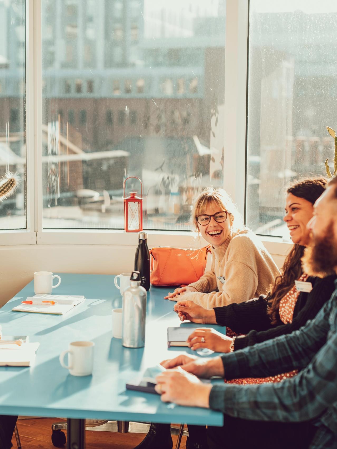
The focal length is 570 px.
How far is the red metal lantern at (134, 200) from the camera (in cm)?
367.0
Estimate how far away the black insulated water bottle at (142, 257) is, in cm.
293.4
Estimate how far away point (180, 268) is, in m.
3.107
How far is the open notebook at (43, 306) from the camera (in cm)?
258.8
